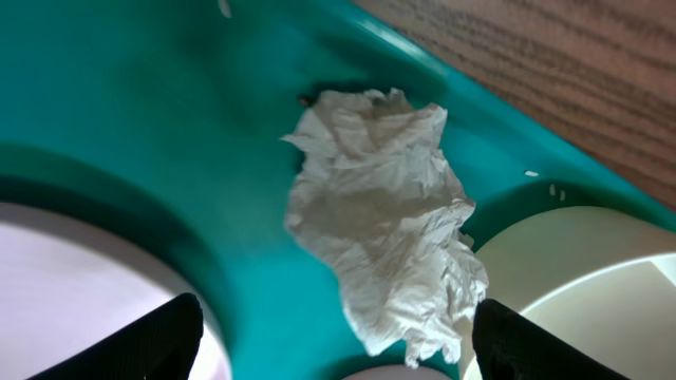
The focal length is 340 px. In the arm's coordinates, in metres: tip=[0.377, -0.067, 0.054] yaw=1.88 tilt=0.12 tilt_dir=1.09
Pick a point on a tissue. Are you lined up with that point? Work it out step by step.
Tissue: pixel (381, 207)
Where the gripper would land: (330, 253)
Error right in the image ≈ 0.017 m
Error up in the image ≈ 0.017 m
Image right, in the arm's axes = (cos(yaw), sin(yaw)) = (cos(1.88), sin(1.88)) = (-0.304, 0.953)
Image up, in the arm's axes = (-sin(yaw), cos(yaw)) = (-0.953, -0.304)
Move = error right * image right + error up * image up = 0.017 * (-0.304, 0.953) + 0.017 * (-0.953, -0.304) = (-0.021, 0.011) m
New position = tip + move = (0.377, -0.067) + (-0.021, 0.011) = (0.356, -0.056) m
Length of the move = sqrt((-0.021)^2 + 0.011^2) = 0.024 m
Lined up (within 0.02 m)? 0.024 >= 0.02, so no
